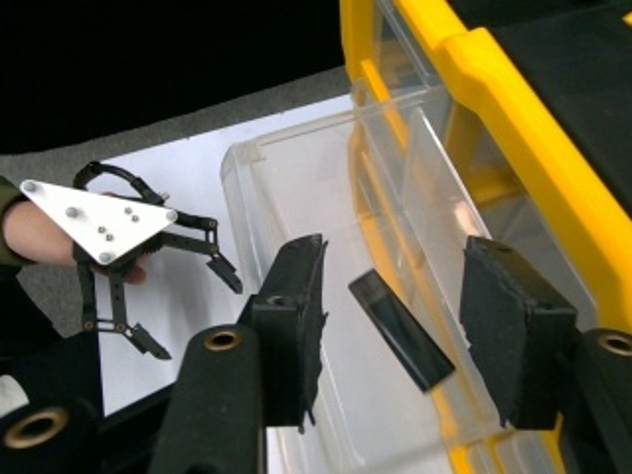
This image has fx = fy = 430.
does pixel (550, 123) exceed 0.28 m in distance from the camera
no
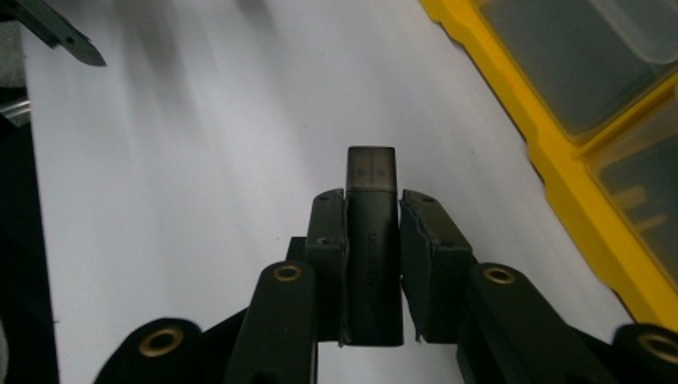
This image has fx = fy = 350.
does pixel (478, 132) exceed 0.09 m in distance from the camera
yes
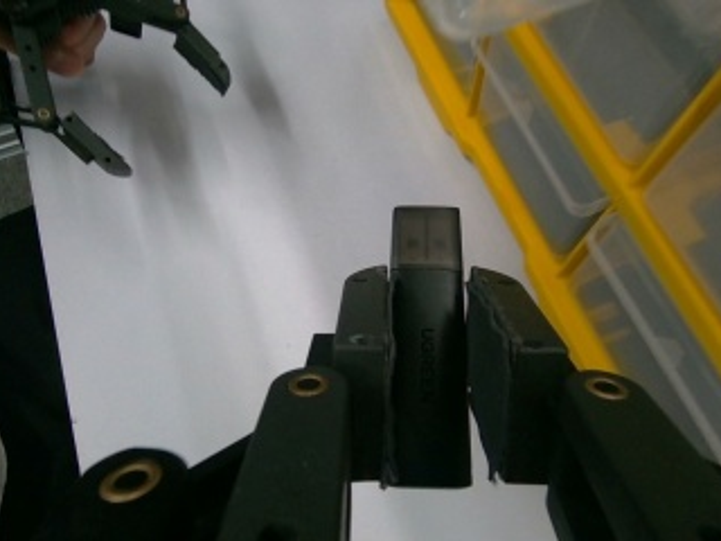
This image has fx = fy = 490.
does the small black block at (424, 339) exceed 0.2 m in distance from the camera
no
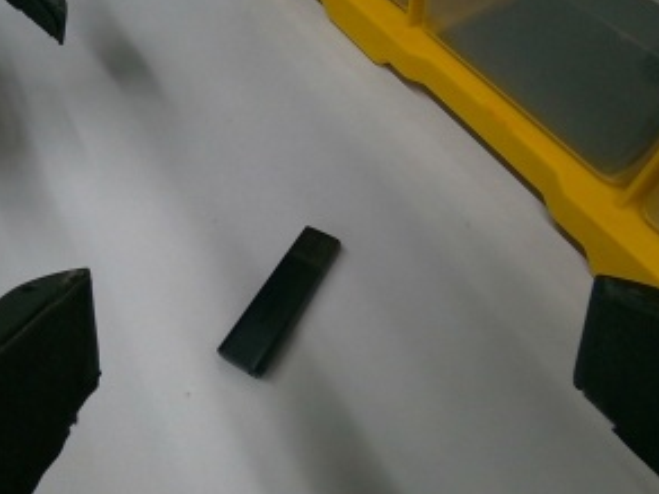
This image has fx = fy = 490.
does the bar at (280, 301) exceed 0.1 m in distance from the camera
yes
